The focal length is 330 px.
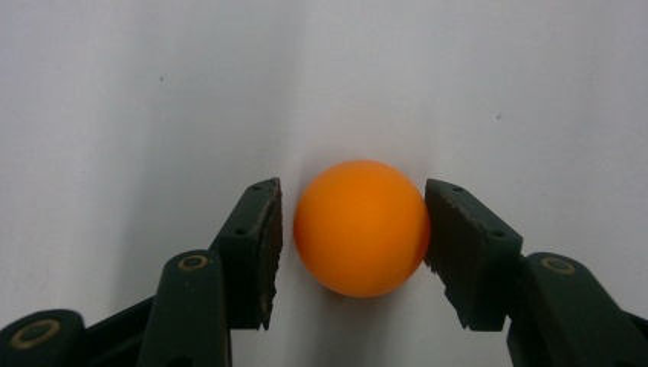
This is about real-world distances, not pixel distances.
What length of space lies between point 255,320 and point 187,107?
0.090 meters

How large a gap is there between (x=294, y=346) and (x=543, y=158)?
116mm

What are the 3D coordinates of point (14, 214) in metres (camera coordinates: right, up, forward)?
(-0.123, -0.012, 0.130)

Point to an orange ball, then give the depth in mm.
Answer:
[362,228], 75 mm

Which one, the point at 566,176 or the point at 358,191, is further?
the point at 566,176

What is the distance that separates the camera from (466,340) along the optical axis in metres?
0.121

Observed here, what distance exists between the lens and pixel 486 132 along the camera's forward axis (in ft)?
0.400

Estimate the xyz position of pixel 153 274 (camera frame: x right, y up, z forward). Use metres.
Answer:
(-0.066, -0.035, 0.127)

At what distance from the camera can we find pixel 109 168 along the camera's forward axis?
0.129m

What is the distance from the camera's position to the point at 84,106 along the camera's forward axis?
0.425 feet

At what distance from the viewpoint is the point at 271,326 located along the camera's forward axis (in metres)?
0.125

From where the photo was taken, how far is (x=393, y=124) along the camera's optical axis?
12.4 centimetres

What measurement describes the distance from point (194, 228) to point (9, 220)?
0.246 feet

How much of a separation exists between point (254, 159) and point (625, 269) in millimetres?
142

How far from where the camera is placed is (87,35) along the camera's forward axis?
130 millimetres

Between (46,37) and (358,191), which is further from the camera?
(46,37)

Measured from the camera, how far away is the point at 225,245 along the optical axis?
68 mm
